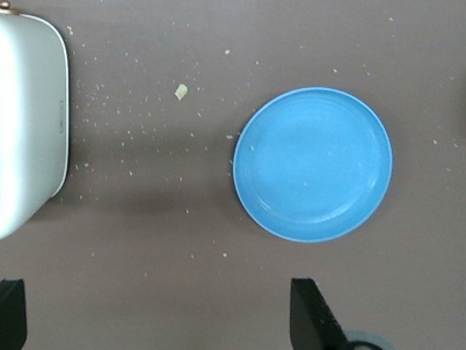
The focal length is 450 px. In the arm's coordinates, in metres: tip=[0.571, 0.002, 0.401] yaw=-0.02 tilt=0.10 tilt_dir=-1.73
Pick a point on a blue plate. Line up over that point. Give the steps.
Blue plate: pixel (314, 154)
Where the gripper would land: (184, 108)
Offset right in the picture ≈ 0.164 m
Offset up in the picture ≈ -0.062 m
Picture right, in the arm's axes = (cos(yaw), sin(yaw)) = (cos(-0.02), sin(-0.02)) = (1.000, -0.020)
Picture up, in the arm's axes = (-sin(yaw), cos(yaw)) = (0.020, 1.000)
Move = offset right × picture right + offset up × picture up = 0.164 × (1.000, -0.020) + (-0.062) × (0.020, 1.000) = (0.163, -0.065) m
New position = tip + move = (0.571, 0.002) + (0.163, -0.065) = (0.734, -0.063) m
Length of the move = √(0.163² + (-0.065)²) = 0.175 m
Lined up already (within 0.02 m)? 0.175 ≥ 0.02, so no
